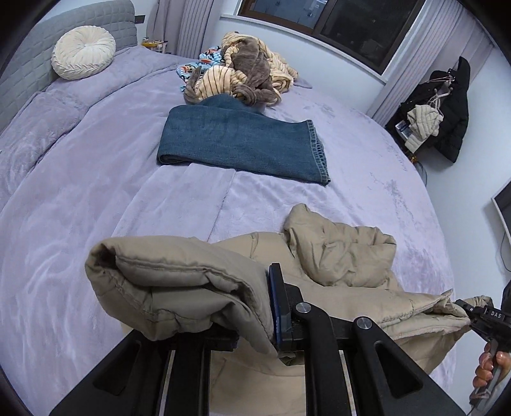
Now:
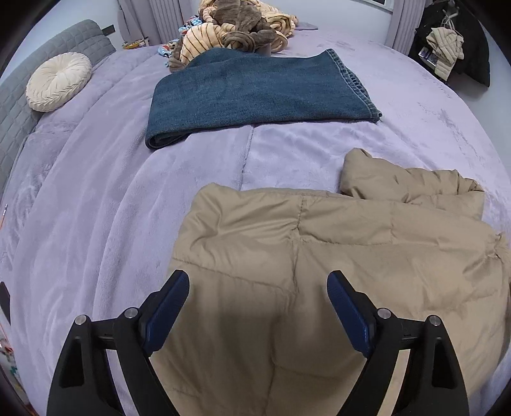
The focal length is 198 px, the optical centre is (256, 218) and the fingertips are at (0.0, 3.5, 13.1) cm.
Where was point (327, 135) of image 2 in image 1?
[284, 189]
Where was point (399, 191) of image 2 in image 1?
[321, 236]
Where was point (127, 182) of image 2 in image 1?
[139, 183]
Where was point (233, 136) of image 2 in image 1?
[221, 174]
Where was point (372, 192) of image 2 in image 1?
[302, 233]
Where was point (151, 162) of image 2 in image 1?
[160, 174]
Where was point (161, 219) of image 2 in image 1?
[163, 217]
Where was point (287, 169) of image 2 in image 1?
[251, 206]
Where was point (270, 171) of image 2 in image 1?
[240, 205]
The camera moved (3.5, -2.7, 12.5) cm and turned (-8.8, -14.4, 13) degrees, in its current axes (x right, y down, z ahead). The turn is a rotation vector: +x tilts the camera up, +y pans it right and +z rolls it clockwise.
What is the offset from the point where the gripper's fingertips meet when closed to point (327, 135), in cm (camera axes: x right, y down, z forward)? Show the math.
In image 1: (284, 189)
Lens distortion: too large to triangulate
Estimated depth ≈ 27.7 cm
Right of the camera ≈ 11.1 cm
Down from the camera ≈ -12.9 cm
From the fingertips = (right, down, depth) - fingertips = (11.1, -12.9, 27.7) - (0.0, 3.5, 13.1) = (11.1, -16.4, 14.6) cm
Between the fingers? no
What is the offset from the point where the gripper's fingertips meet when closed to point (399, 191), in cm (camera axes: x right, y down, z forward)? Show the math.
In image 1: (321, 236)
Lens distortion: too large to triangulate
Estimated depth ≈ 17.2 cm
Right of the camera ≈ 15.4 cm
Down from the camera ≈ -2.9 cm
From the fingertips = (right, down, depth) - fingertips = (15.4, -2.9, 17.2) - (0.0, 3.5, 13.1) = (15.4, -6.4, 4.1) cm
Between the fingers? no
